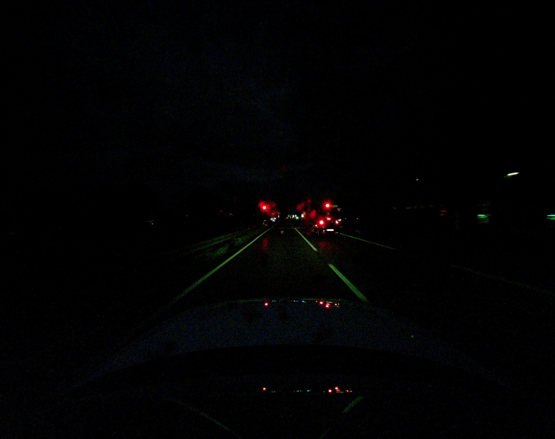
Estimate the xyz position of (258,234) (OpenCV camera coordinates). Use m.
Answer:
(-2.05, 1.45, 18.34)

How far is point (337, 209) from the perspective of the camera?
34836mm

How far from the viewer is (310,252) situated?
347 inches

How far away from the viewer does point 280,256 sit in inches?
319

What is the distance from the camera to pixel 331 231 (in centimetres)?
1533

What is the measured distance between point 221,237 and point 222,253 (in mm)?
2159

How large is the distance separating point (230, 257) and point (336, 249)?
4.87 meters

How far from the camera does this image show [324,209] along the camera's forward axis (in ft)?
114

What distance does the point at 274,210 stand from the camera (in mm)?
60103

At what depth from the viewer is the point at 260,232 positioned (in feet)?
69.5

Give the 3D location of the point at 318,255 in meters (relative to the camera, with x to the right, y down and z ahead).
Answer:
(1.48, 1.46, 8.20)

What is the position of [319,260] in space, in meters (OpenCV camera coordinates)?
(1.31, 1.45, 7.15)

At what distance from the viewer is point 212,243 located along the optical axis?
873 centimetres

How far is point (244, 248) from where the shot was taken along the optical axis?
10.5m
